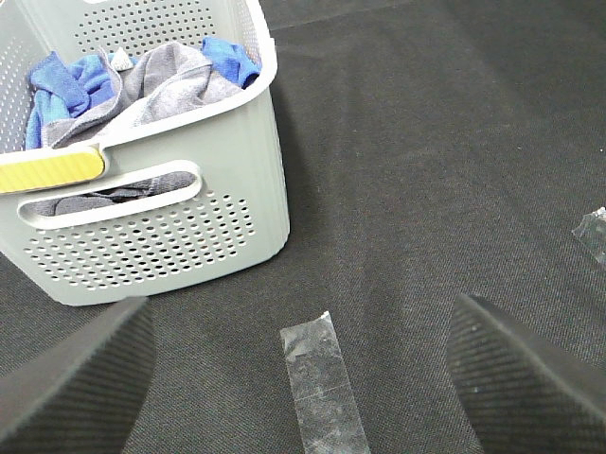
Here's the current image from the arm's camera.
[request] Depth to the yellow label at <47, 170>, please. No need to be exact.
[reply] 11 in from the camera.
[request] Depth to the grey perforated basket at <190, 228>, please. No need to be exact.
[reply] 14 in from the camera.
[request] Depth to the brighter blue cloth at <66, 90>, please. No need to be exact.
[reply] 20 in from the camera.
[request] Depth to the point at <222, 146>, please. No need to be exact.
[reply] 12 in from the camera.
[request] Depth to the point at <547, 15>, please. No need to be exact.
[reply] 27 in from the camera.
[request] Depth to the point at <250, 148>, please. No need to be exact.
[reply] 13 in from the camera.
